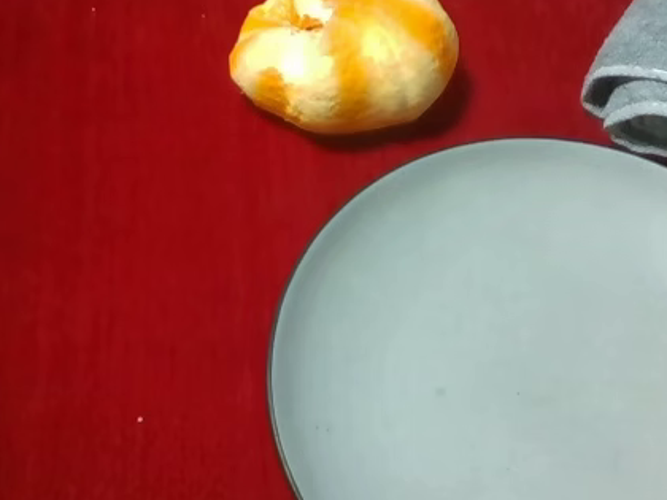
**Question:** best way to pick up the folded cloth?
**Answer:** Pinch it gently by the folded edge and lift straight up.

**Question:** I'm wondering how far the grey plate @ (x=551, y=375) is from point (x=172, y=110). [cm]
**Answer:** 21.3 cm

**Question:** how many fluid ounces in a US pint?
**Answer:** 16 fluid ounces

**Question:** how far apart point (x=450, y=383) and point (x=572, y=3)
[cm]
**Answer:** 22.8 cm

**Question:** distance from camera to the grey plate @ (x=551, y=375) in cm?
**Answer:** 38.0 cm

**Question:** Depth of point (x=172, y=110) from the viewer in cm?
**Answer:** 45.5 cm

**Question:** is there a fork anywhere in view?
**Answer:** No, there's no fork in view.

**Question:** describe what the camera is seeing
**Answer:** A plain grey plate sits on a red surface, with an orange-and-white stuffed-looking or peeled-fruit-like object above it and a folded grey cloth at the upper right.

